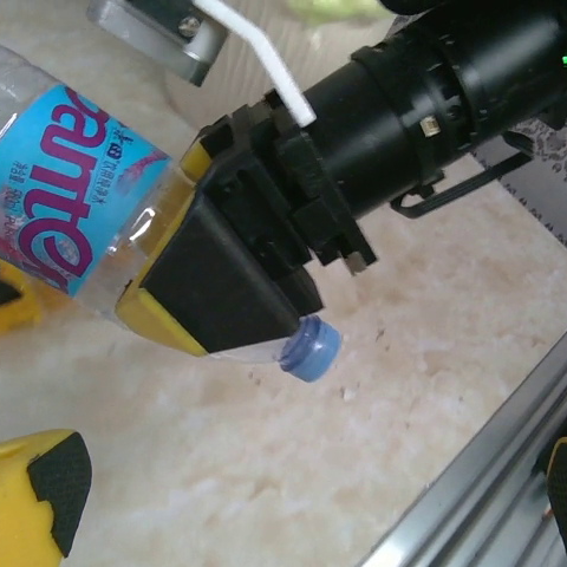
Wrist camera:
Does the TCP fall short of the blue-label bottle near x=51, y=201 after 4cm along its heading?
Yes.

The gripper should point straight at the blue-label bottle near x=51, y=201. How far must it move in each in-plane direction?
Left: 9.6cm; up: 2.7cm.

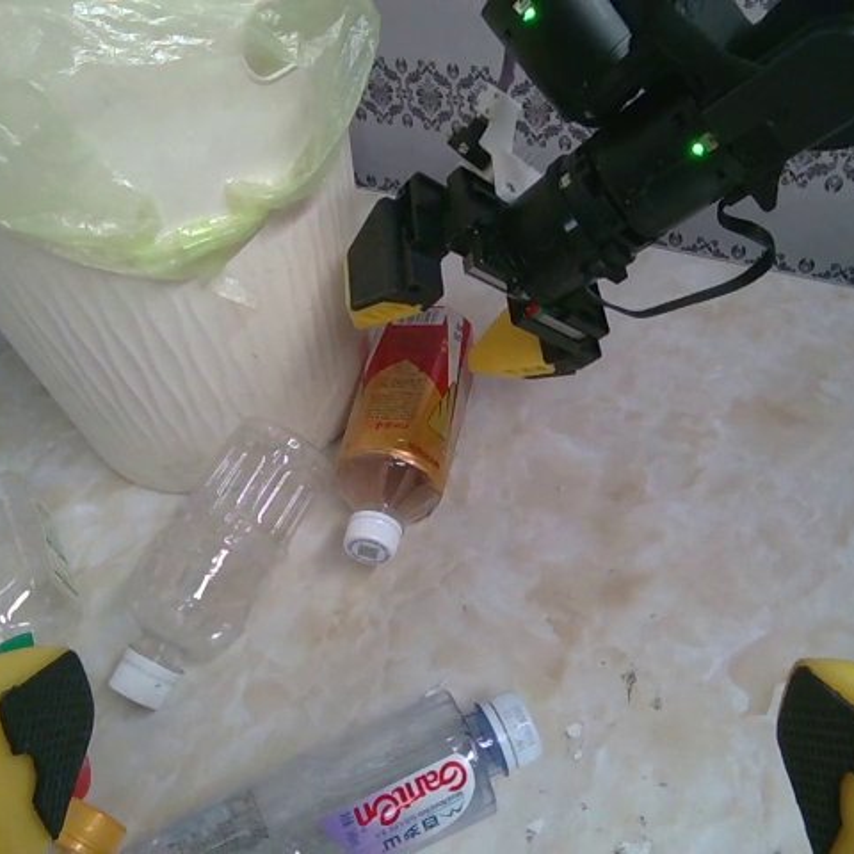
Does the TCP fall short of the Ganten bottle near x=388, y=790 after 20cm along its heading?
No.

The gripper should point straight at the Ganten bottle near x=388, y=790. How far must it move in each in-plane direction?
Left: 1.7cm; down: 18.1cm.

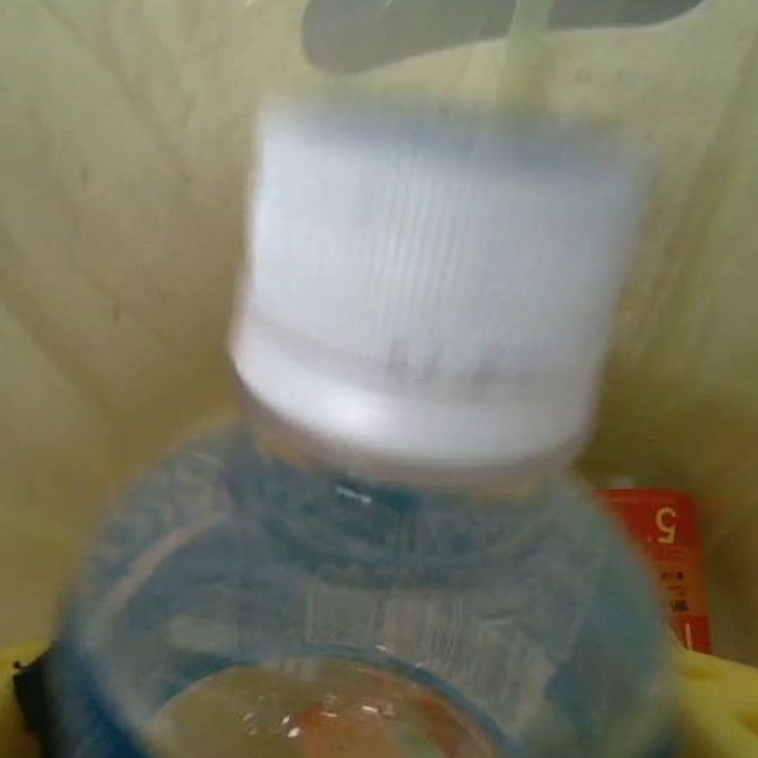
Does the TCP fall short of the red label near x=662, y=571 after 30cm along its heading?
No.

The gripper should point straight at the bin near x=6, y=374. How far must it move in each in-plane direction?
Left: 6.7cm; up: 1.9cm.

